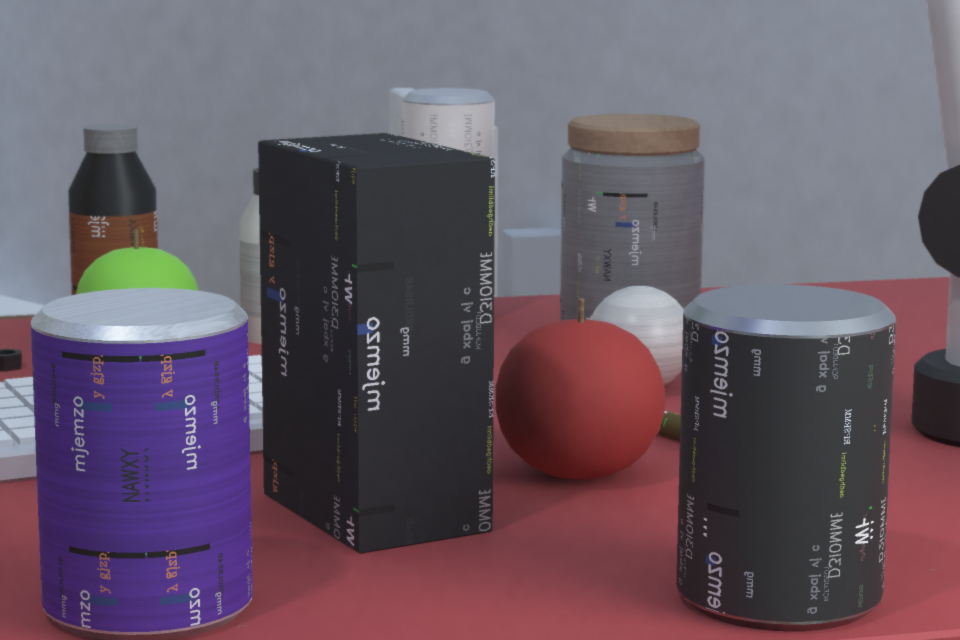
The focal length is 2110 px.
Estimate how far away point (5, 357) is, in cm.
110.6
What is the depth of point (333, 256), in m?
0.81
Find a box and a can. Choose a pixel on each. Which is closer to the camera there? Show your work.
Box: at (378, 336), depth: about 79.9 cm
Can: at (784, 455), depth: about 71.5 cm
Compare the depths: 71.5 < 79.9
Closer to the camera: can
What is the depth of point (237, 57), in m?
4.74
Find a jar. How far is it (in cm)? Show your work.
Pixel: (630, 208)
Opposite edges: (561, 216), (702, 218)
Size in the image = sqrt((702 - 561)^2 + (218 - 216)^2) = 141 px
Physical size: about 7.6 cm
Distance from the camera = focal length * physical size / size in the image = 2110 * 7.6 / 141 = 113.7 cm
